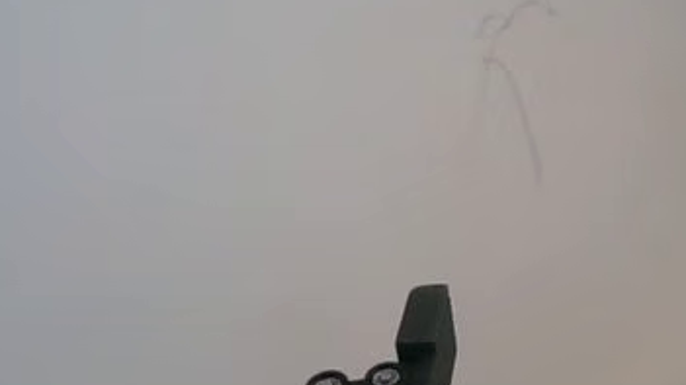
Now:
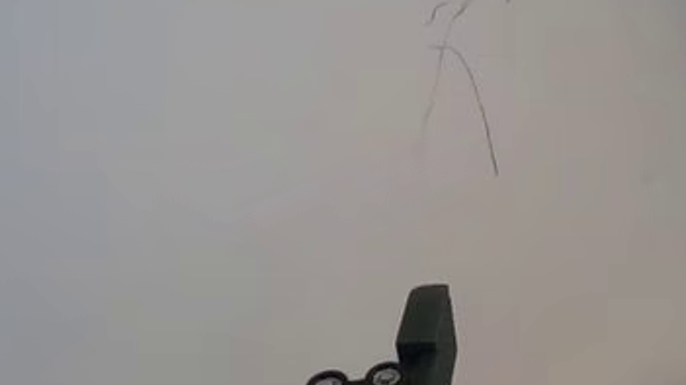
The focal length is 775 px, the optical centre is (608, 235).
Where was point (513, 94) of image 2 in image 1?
[554, 106]
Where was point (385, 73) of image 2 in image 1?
[433, 85]
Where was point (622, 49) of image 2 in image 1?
[660, 62]
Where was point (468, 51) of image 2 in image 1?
[511, 64]
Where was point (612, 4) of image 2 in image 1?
[651, 18]
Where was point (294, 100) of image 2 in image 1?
[347, 111]
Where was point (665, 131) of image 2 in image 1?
out of view
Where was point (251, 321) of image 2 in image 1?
[303, 322]
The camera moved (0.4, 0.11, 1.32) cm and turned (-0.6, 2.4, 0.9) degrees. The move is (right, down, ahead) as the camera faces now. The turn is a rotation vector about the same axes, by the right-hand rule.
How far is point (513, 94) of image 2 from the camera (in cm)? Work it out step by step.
In image 1: (554, 106)
Lens distortion: small
Corrected for the turn = (554, 106) rotated by (0.6, -2.4, -0.9) degrees = (519, 98)
Shift in x = 519 − 513 = 6 px, too small to triangulate
Depth by eye ≈ 63.3 cm
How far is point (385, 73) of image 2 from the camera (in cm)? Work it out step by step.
In image 1: (433, 85)
Lens distortion: small
Corrected for the turn = (433, 85) rotated by (0.6, -2.4, -0.9) degrees = (396, 78)
Shift in x = 396 − 385 = 11 px
Pixels from centre = 396 − 608 = -212 px
Depth = (focal length × move right − pixels from centre × move ahead) / shift = (775 × 0.4 − (-212) × 1.32) / 11 = (310 − (-279.84)) / 11 = 589.84 / 11 = 53.6 cm
